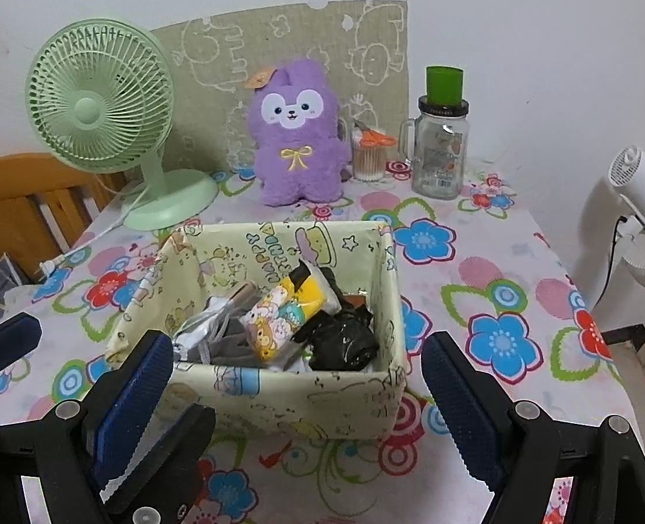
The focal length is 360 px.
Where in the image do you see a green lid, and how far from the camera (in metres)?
(445, 87), 0.411 metres

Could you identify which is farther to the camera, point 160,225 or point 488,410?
point 160,225

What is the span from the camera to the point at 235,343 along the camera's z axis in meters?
0.255

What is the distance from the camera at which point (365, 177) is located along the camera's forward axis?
0.560 metres

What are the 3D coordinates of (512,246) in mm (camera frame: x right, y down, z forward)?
(244, -16, 413)

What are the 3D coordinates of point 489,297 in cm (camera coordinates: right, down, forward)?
(18.0, 3.9, 35.5)

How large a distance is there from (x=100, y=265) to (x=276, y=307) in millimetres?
325

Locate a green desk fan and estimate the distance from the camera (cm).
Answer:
(102, 120), 34.8 cm

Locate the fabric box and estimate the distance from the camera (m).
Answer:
(300,400), 0.206 m

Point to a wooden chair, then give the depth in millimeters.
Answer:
(3, 202), 640 millimeters

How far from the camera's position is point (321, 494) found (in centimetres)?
22.1

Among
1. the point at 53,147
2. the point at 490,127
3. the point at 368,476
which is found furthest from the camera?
the point at 490,127

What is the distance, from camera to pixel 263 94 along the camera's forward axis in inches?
19.25

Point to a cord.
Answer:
(205, 348)

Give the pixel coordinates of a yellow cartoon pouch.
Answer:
(285,315)

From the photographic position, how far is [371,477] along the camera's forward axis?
0.229 metres

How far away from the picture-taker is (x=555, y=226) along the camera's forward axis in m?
0.694

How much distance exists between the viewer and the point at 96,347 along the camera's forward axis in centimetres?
32.9

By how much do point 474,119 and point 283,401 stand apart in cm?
56.9

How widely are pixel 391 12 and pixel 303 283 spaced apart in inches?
18.17

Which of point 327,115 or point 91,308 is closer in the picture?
point 91,308

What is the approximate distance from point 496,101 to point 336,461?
1.967 feet

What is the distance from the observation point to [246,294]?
1.032 ft
